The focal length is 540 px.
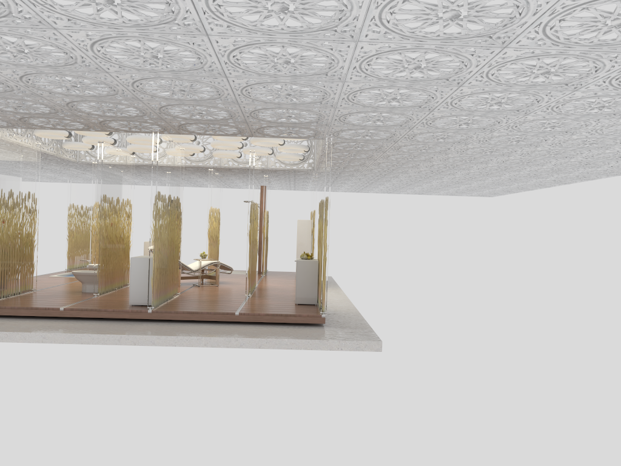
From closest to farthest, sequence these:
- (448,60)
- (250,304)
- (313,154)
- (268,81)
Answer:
(448,60) < (268,81) < (250,304) < (313,154)

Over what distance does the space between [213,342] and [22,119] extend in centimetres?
477

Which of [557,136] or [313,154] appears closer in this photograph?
[557,136]

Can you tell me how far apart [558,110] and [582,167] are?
6.03m

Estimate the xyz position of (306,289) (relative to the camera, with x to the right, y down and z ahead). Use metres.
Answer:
(-0.06, 0.91, 8.77)

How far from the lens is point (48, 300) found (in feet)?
27.7

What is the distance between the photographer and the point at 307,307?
853 cm

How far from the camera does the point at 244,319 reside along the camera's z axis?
7715 mm

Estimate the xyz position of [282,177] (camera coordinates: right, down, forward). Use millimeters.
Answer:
(-851, -1675, 16236)

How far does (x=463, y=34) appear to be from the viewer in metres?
4.23

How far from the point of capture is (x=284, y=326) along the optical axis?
25.3ft

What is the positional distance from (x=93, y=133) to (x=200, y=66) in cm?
657

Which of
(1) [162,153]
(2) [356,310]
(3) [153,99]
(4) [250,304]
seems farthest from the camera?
(2) [356,310]

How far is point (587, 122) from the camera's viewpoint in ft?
23.8

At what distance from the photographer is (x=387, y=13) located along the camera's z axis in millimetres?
3860

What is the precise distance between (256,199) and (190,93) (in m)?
4.14

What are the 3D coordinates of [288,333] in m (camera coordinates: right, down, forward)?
(-0.29, 1.34, 7.19)

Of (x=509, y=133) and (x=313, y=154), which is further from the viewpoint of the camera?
(x=313, y=154)

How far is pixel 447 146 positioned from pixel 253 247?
393 centimetres

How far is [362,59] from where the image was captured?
16.1 ft

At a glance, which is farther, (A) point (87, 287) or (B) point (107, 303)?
(A) point (87, 287)

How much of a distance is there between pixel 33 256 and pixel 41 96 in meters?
3.59

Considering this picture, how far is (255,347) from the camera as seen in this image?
6.80 m
